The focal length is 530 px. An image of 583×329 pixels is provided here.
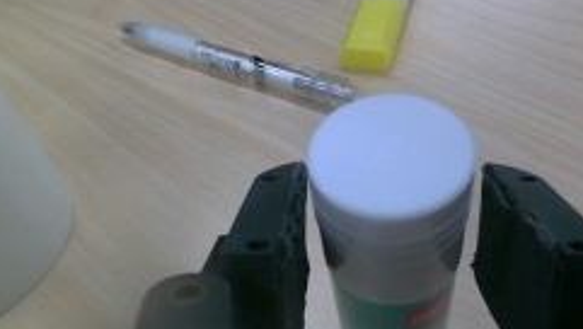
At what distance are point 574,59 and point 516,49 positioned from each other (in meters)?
0.026

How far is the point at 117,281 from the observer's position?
7.37 inches

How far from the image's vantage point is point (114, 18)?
0.308 meters

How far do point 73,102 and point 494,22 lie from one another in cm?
20.8

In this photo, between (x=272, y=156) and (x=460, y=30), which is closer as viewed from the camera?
(x=272, y=156)

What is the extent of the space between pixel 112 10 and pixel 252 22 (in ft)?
0.287

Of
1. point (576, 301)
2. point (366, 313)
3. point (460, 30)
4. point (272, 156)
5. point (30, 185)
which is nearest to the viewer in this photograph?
point (576, 301)

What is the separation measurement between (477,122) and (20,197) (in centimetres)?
16.9

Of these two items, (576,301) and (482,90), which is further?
(482,90)

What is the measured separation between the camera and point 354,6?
28.2cm

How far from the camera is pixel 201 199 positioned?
0.677ft

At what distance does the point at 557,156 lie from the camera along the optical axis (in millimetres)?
193

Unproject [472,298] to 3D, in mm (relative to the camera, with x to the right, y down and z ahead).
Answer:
(58, 43, 161)

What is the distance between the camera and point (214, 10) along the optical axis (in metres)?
0.299

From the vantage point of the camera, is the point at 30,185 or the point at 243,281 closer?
the point at 243,281

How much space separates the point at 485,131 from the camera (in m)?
0.207

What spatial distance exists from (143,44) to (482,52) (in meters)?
0.169

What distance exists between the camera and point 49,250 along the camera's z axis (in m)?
0.193

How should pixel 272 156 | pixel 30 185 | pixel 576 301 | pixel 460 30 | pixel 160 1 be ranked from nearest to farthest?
pixel 576 301 < pixel 30 185 < pixel 272 156 < pixel 460 30 < pixel 160 1

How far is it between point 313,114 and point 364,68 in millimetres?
35

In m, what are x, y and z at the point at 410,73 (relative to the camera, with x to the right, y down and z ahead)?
(0.055, -0.042, 0.238)

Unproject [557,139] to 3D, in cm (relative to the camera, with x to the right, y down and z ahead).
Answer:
(10.6, -1.0, 19.8)

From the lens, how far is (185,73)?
0.263 meters
